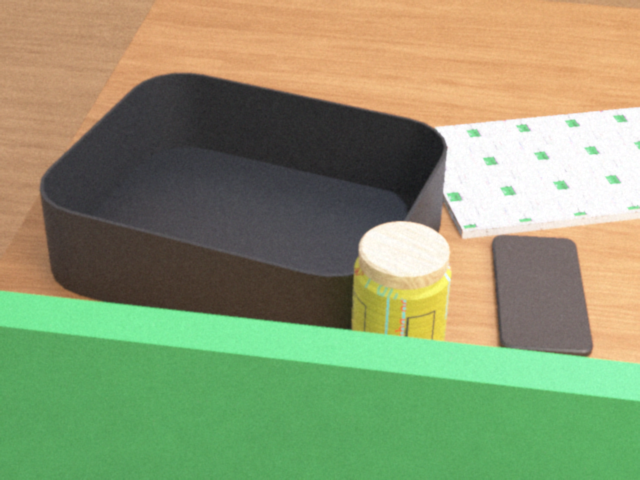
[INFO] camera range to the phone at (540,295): 1015 millimetres.
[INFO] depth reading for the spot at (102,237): 969 millimetres.
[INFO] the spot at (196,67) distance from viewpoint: 1333 millimetres.
